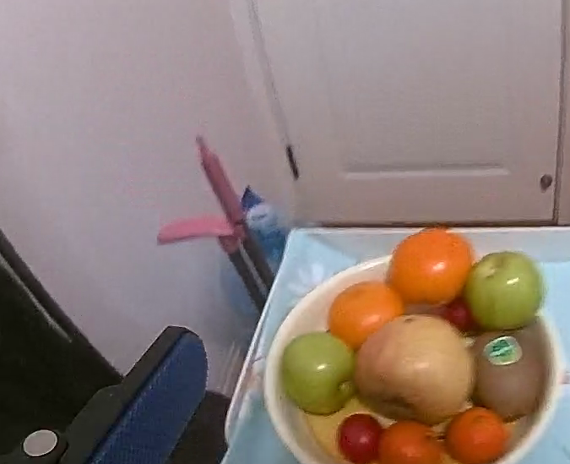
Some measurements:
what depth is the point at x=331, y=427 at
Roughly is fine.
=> Roughly 13 in.
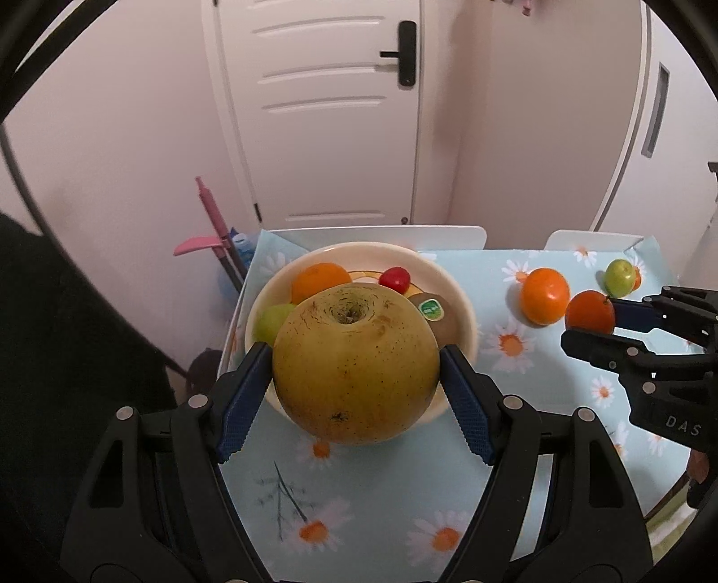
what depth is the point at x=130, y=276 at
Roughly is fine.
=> Roughly 20 in.
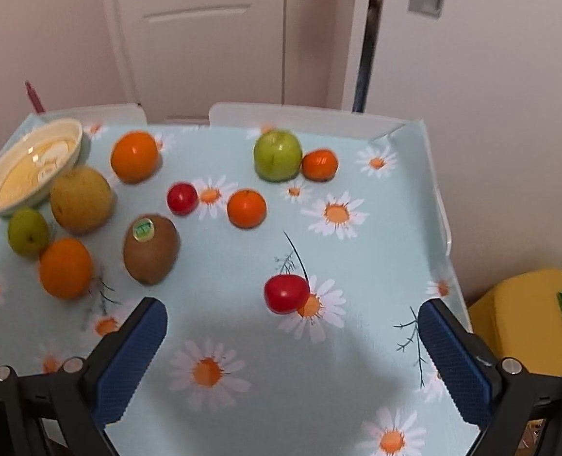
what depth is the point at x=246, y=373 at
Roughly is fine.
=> Roughly 8 in.
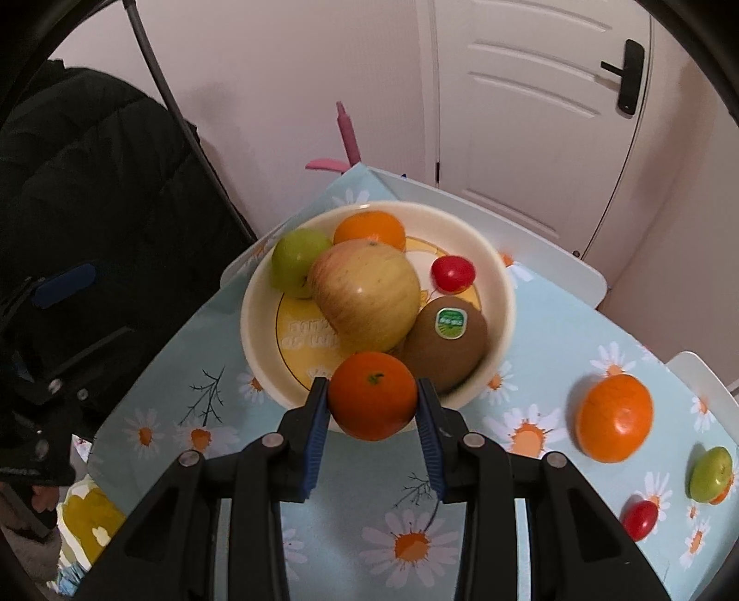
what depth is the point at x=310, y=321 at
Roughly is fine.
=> Roughly 9 in.
